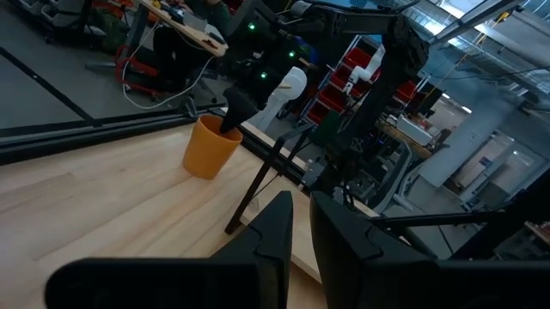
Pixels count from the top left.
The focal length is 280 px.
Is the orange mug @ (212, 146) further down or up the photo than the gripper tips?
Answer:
In the photo, the orange mug @ (212, 146) appears further up.
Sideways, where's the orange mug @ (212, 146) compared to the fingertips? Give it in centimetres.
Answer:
Maybe 12.3 centimetres to the left.
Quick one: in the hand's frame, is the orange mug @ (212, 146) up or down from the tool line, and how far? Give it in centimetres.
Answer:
Move the gripper 9.2 centimetres down.
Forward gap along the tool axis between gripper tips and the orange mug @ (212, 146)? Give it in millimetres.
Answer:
About 364 millimetres.
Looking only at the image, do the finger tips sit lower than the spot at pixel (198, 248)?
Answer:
No.
